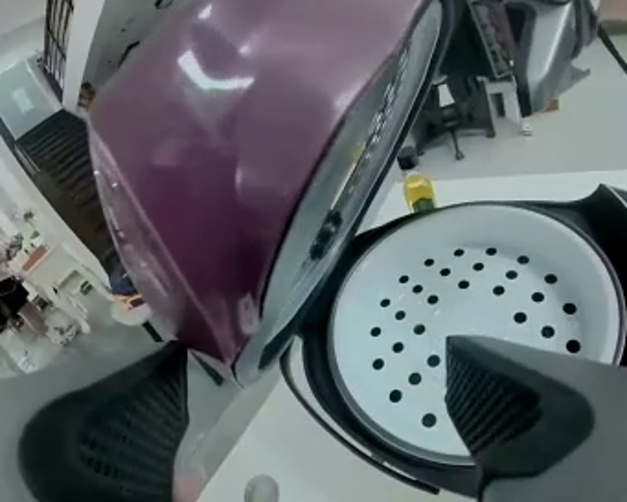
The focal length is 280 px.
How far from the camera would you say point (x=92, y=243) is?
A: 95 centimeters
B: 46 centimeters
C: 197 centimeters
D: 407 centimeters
C
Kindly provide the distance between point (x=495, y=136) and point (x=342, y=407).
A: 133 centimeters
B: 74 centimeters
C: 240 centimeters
C
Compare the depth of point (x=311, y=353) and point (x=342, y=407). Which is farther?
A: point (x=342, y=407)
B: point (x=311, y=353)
B
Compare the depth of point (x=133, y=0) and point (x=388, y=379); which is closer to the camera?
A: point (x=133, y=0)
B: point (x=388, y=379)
B
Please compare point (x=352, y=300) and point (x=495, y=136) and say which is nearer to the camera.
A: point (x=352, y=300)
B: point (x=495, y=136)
A
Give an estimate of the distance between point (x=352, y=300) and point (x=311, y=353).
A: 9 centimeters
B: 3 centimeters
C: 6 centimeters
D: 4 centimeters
C
